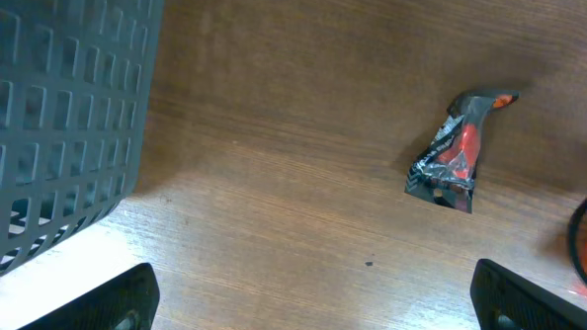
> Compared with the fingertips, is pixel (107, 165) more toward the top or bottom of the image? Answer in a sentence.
Pixel (107, 165) is closer to the top edge than the fingertips.
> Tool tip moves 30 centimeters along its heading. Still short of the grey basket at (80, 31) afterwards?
no
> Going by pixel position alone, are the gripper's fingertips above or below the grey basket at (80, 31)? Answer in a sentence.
The gripper's fingertips appear below the grey basket at (80, 31) in the frame.
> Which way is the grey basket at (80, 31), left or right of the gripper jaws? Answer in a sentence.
With respect to the fingers, the grey basket at (80, 31) is located on the left.
